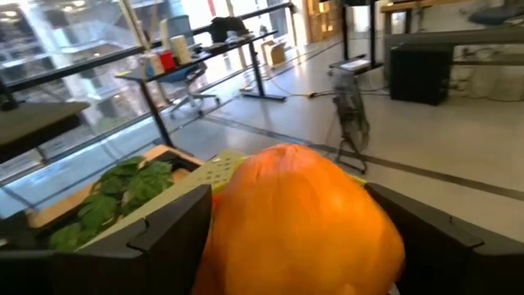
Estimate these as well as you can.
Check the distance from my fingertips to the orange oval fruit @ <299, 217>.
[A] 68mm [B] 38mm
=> [B] 38mm
